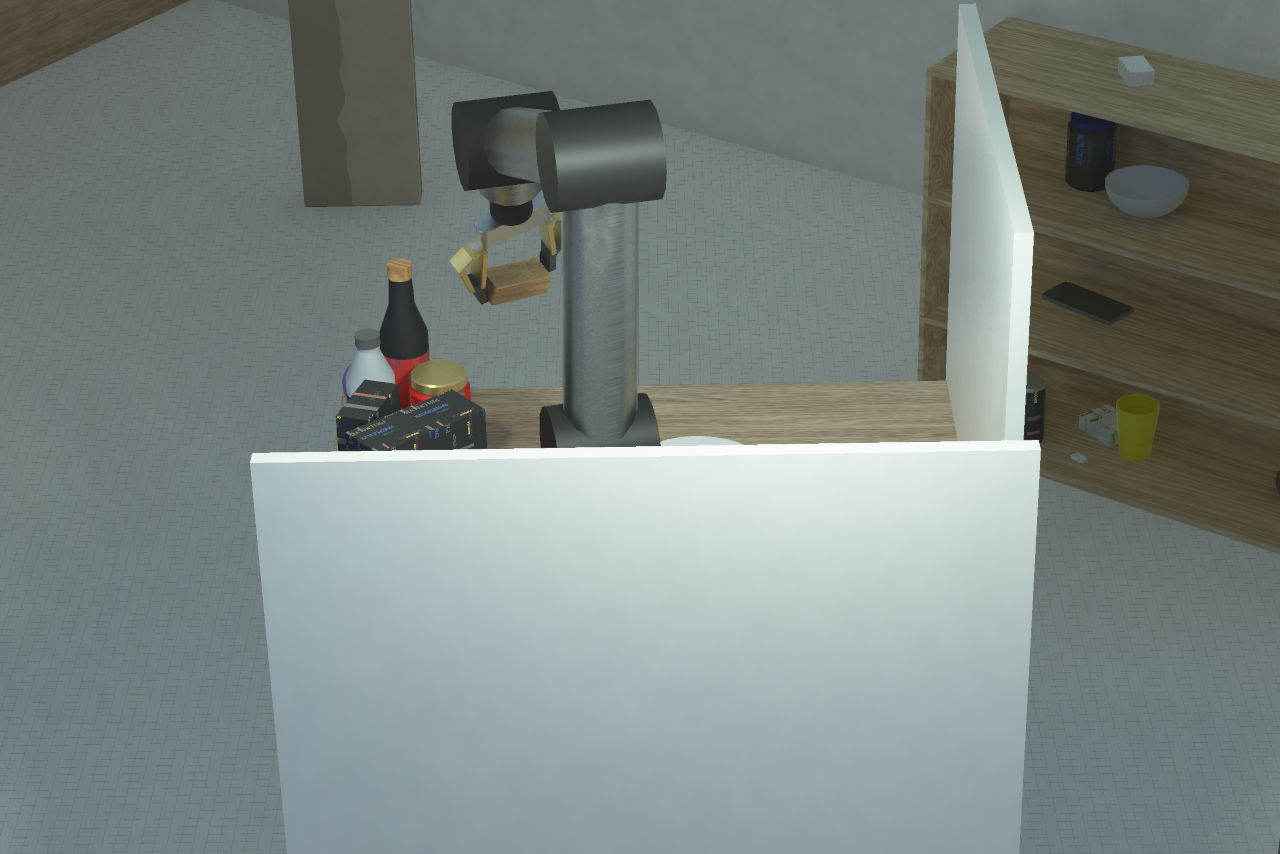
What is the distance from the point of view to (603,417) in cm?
333.9

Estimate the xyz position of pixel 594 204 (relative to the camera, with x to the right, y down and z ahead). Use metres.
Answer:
(-0.047, -0.231, 3.174)

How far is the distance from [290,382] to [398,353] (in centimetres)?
214.8

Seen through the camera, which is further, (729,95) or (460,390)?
(729,95)

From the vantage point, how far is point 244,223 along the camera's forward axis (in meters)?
6.460

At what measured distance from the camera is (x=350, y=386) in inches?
143.79

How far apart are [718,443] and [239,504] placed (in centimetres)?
190.1

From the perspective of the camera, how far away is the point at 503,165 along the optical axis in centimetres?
348.0

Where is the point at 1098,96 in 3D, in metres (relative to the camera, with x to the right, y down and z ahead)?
(0.772, -0.556, 5.151)

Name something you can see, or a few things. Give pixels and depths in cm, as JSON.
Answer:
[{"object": "block", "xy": [516, 281], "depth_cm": 379.4}]

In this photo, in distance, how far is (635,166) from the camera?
3149 millimetres

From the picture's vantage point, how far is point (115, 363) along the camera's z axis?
593.0cm

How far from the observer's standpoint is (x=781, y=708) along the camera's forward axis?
325.4 centimetres

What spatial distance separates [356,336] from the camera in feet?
11.926

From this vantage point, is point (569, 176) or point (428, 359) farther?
point (428, 359)

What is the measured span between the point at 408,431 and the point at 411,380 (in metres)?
0.268

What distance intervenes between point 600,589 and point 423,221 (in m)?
3.353

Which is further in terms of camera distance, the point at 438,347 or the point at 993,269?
the point at 438,347
